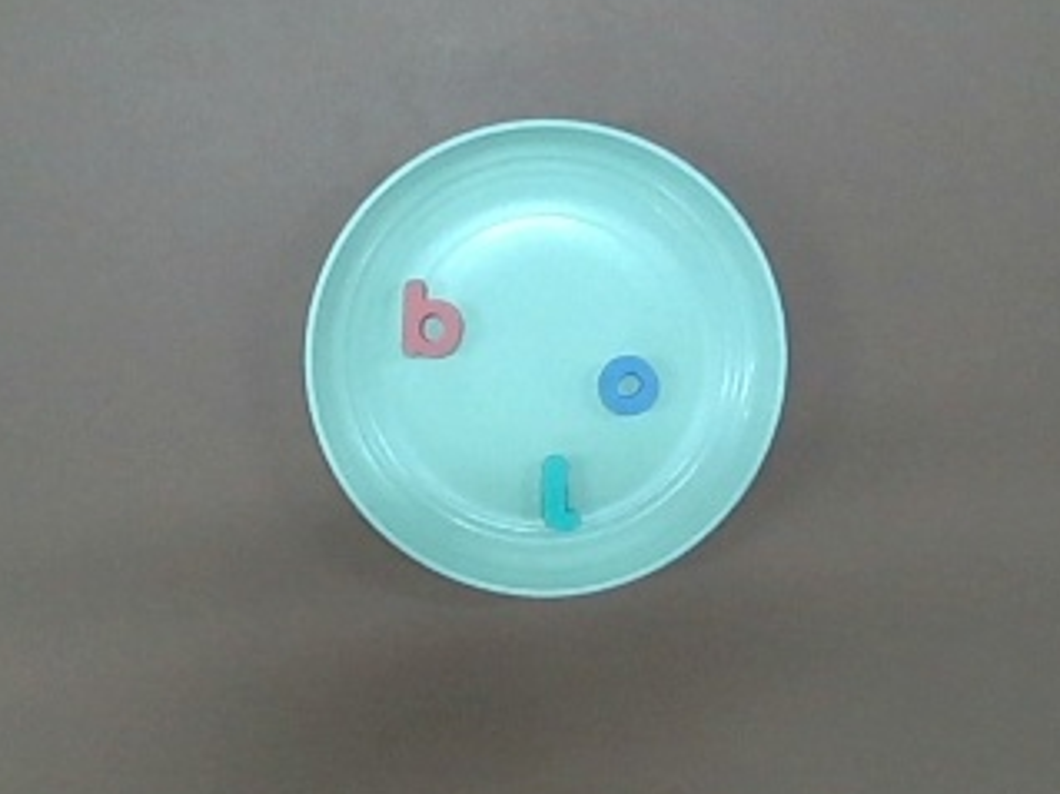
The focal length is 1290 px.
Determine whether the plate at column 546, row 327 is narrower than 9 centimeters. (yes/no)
no
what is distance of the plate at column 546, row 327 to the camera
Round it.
Approximately 55 centimeters.
